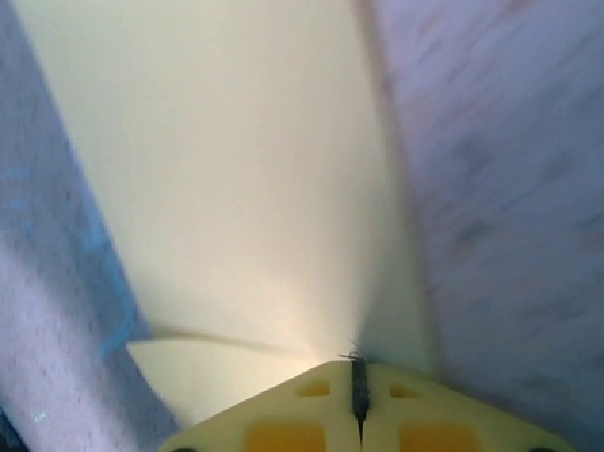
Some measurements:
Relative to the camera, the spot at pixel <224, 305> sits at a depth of 126 mm.
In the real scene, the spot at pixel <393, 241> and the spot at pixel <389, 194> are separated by 8 mm, point to point.
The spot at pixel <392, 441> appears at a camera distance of 66 mm.
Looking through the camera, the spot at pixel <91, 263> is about 185 mm away.
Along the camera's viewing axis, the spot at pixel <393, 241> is 81 mm out.
